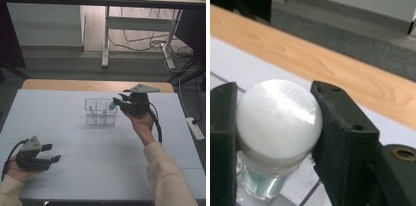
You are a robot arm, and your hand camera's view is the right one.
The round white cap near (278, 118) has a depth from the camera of 9 cm.
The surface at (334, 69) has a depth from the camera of 42 cm.
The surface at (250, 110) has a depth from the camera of 9 cm.
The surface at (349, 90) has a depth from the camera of 40 cm.
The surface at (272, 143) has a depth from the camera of 9 cm.
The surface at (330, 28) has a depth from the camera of 169 cm.
